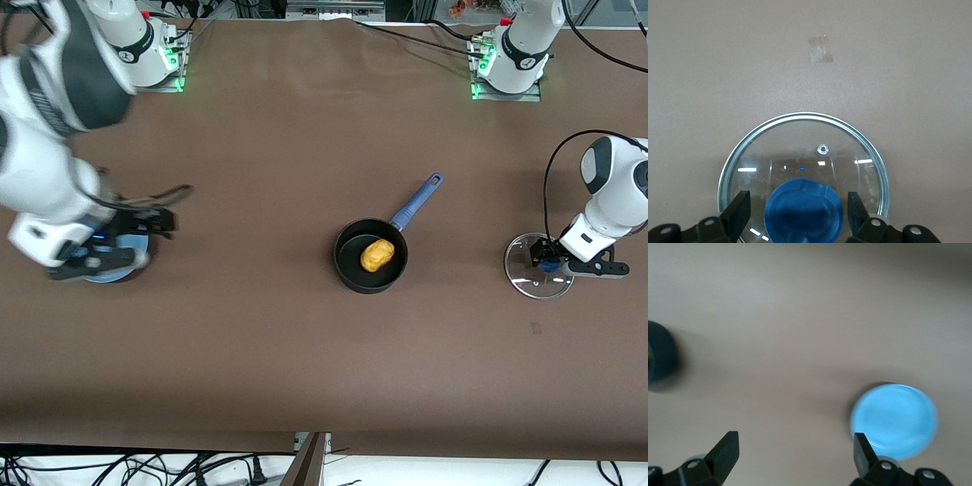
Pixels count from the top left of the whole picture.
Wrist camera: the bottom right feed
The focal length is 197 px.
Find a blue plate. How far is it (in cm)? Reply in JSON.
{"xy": [894, 419], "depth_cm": 49.2}
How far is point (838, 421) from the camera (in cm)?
50.5
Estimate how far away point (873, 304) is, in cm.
45.3
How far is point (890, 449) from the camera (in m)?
0.501
